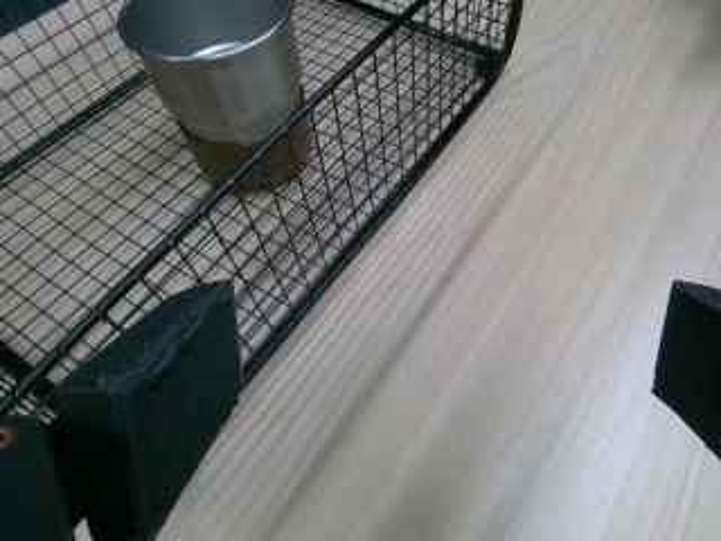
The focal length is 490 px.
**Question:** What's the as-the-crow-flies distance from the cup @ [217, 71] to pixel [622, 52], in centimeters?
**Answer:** about 28.8 cm

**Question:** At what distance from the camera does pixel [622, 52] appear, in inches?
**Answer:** about 13.2 in

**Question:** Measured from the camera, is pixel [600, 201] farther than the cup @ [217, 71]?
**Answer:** yep

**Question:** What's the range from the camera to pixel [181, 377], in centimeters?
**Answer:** about 7.3 cm

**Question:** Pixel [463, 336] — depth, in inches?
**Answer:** about 9.2 in

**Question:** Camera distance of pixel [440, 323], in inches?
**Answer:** about 9.4 in

